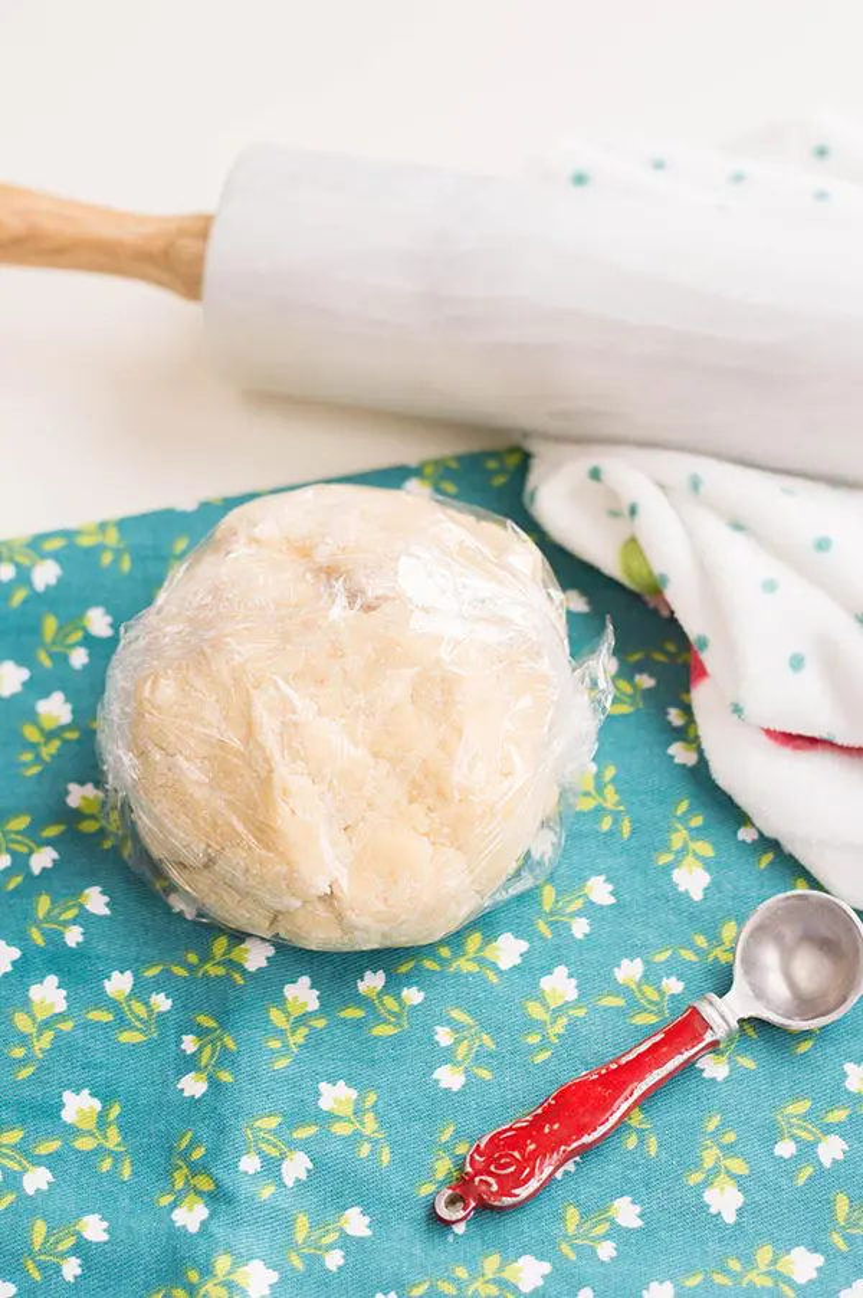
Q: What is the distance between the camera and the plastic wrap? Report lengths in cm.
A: 44.0
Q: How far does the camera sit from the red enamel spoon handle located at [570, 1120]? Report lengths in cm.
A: 43.8
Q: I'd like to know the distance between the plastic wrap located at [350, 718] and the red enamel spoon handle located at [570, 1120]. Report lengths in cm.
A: 10.0
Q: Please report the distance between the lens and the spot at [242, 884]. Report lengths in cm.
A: 44.3
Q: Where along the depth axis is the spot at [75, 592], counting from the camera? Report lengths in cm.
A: 51.4
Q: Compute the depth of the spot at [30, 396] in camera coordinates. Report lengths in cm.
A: 54.9
